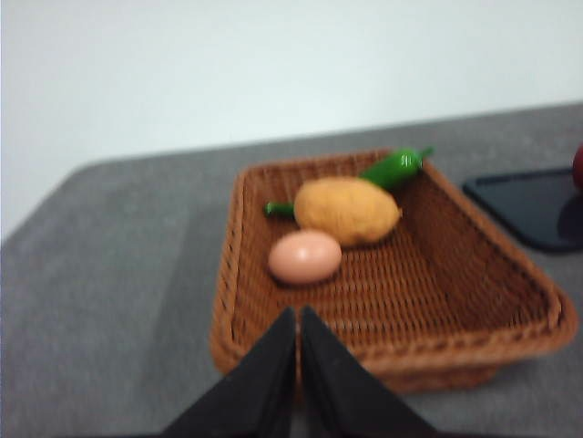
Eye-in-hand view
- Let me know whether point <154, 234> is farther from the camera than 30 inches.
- No.
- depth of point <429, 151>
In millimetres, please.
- Roughly 401 millimetres.
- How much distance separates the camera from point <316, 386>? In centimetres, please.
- Roughly 8.8 centimetres.
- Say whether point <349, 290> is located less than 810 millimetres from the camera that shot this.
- Yes.
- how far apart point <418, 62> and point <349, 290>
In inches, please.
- Roughly 19.9 inches.
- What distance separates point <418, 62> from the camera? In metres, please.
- Roughly 0.690 metres.
